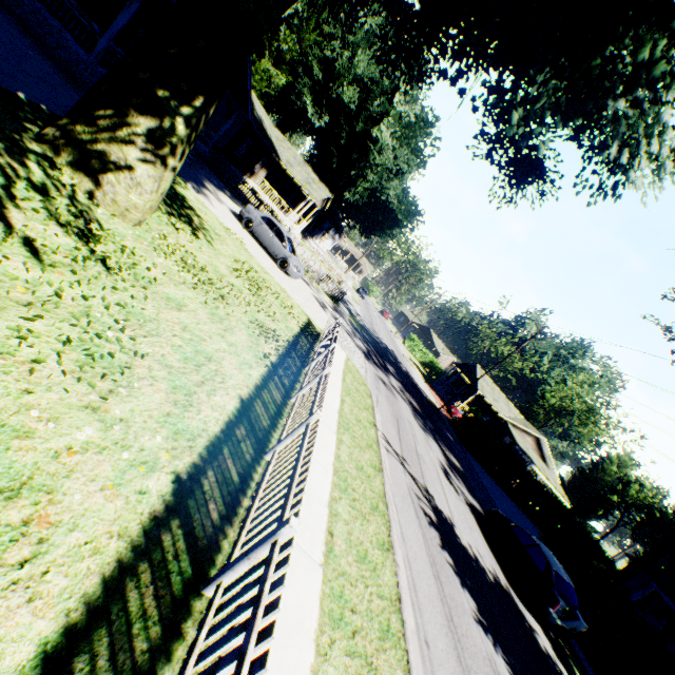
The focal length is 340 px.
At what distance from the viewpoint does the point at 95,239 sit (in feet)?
21.1

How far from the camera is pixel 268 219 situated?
62.3ft

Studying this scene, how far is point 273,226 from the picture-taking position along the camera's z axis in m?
19.0

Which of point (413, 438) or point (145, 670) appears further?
point (413, 438)

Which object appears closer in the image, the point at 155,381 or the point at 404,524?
the point at 155,381

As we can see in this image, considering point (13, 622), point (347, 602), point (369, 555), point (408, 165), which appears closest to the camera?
point (13, 622)

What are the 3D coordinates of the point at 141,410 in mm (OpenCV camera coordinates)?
(-2640, 989, 4555)

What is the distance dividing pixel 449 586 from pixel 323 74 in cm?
4584

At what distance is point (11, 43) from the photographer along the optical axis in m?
10.3

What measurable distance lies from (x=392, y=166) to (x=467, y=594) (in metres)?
39.5

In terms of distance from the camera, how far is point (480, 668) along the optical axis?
6762mm

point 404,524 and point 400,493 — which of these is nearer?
point 404,524

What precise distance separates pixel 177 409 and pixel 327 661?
3753 millimetres

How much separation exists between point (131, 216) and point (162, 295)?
253 cm

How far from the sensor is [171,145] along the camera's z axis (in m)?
7.97

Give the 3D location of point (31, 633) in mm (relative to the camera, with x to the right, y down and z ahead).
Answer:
(-2186, 2111, 2408)

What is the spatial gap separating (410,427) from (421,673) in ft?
40.4

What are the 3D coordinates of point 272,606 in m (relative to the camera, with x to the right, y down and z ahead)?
(-0.50, 2.09, 2.62)

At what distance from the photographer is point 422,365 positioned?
6581 cm

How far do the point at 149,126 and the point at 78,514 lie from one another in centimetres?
806

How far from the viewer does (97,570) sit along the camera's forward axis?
2965 millimetres

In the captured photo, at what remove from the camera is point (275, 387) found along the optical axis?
326 inches

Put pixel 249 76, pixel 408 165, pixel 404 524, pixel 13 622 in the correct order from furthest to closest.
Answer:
1. pixel 408 165
2. pixel 249 76
3. pixel 404 524
4. pixel 13 622
